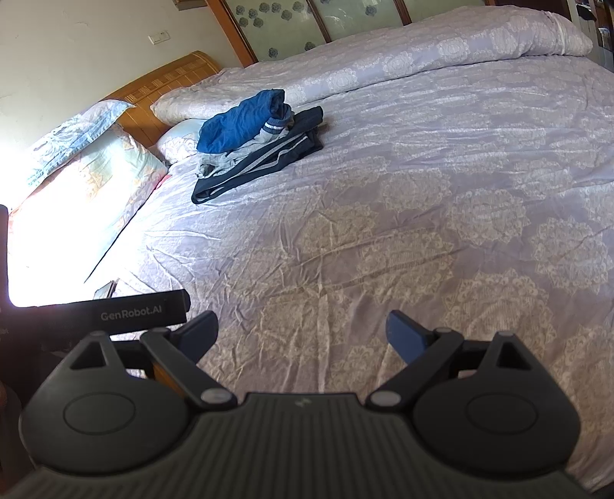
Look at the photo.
Q: how far is the spot at pixel x=257, y=168 from the point at x=280, y=362 in real life
Measure in cm.
A: 44
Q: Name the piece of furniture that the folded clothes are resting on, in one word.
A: Bed
Q: When you look at this photo, can you tell me which of the two, the spot at pixel x=257, y=168 or the point at x=198, y=50, is positioned farther away from the camera that took it?
A: point at x=198, y=50
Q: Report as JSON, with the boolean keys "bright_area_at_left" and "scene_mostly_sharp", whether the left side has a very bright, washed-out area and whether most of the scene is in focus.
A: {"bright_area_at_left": true, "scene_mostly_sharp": true}
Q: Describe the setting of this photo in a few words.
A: A bedroom
Q: How much distance lies between the point at x=174, y=299 and the point at x=200, y=17, point to point? Measure in cm.
A: 242
Q: farther from camera: the point at x=174, y=299 than the point at x=219, y=100? Return a boolean.
A: False
